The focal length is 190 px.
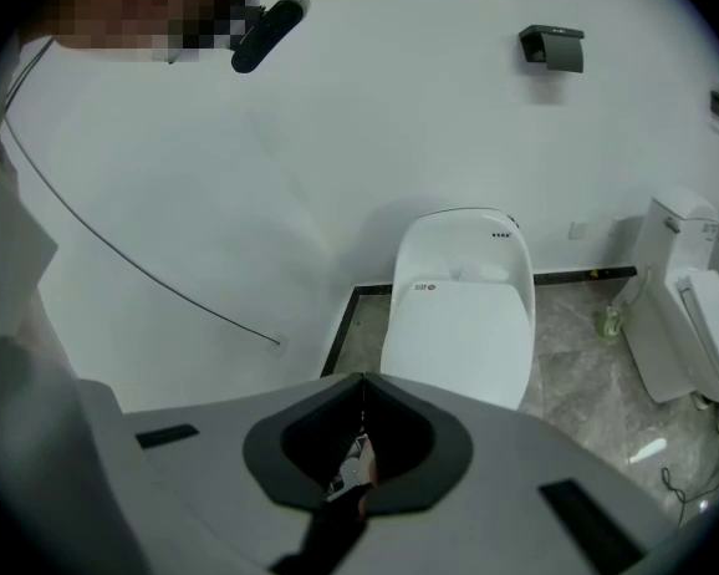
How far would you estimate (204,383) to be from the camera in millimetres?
451

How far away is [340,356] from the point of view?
1.055m

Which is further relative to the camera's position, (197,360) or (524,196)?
(524,196)

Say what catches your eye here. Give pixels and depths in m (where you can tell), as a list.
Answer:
- thin cable [123,255]
- toilet [459,325]: 0.442 m

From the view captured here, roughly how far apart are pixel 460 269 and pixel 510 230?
0.185 meters

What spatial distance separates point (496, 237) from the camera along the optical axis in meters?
0.428

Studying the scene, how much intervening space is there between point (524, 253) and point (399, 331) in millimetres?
401

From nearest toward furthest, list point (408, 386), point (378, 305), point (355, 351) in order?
point (408, 386) → point (355, 351) → point (378, 305)

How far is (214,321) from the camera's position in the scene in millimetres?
508

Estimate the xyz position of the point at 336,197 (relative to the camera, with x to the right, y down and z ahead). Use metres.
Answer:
(-0.106, -0.411, 0.803)

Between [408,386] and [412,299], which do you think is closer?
[408,386]

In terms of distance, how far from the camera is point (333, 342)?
104.1 cm

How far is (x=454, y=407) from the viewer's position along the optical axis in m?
0.065

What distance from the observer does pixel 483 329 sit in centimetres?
40.9

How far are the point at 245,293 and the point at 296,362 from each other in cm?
38.6

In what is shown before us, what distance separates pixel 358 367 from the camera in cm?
96.0

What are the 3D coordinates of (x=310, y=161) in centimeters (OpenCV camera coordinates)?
(-21.2, -53.7, 69.7)

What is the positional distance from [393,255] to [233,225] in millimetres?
745
